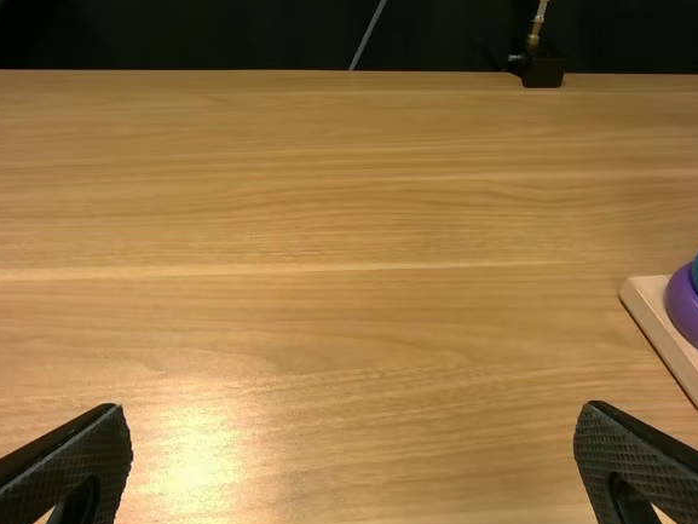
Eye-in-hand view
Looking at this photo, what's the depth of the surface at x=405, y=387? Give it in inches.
9.6 inches

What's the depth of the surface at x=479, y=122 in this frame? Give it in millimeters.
480 millimeters

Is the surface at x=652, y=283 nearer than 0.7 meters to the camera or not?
yes

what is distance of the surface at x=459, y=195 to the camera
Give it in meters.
0.382 meters

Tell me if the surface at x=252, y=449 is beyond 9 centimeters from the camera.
yes

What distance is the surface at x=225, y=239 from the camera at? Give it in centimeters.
33.1 centimeters

